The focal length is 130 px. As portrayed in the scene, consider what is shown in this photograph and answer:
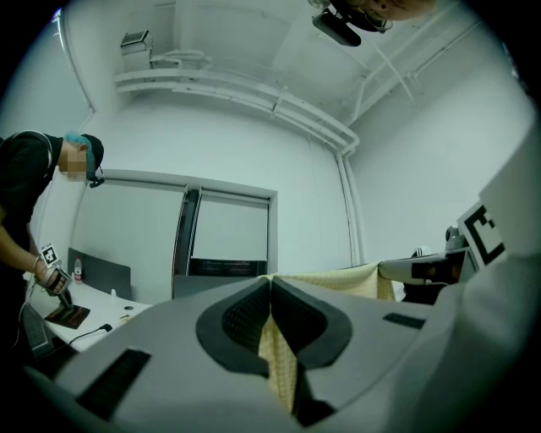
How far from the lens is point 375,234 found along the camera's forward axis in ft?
4.547

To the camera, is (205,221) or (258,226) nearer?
(205,221)

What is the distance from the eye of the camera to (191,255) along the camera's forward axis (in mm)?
950

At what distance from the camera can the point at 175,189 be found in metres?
0.984

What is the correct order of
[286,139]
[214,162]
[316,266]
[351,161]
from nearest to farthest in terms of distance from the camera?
[214,162] < [316,266] < [286,139] < [351,161]

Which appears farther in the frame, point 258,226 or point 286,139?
point 286,139

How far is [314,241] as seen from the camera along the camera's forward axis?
48.58 inches

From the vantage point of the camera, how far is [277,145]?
1.395 metres

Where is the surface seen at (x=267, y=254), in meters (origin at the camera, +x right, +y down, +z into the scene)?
(-0.024, 0.376, 1.214)

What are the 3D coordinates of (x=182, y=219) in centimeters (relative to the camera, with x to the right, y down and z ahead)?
(-77.9, 2.6, 100.6)

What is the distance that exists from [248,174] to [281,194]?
1.207 feet

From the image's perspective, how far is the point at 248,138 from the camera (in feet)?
4.151

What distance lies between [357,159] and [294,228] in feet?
5.463

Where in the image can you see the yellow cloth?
(278, 359)

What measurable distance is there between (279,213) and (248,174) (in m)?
0.463

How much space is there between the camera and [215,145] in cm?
109.5

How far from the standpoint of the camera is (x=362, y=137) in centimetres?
164.7

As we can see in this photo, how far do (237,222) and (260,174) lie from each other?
51.1 centimetres
